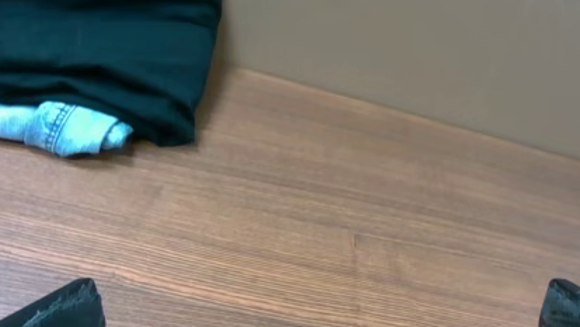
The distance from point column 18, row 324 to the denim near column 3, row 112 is 35 cm.
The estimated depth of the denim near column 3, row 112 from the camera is 37 cm.
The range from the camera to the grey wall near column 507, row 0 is 52 cm.
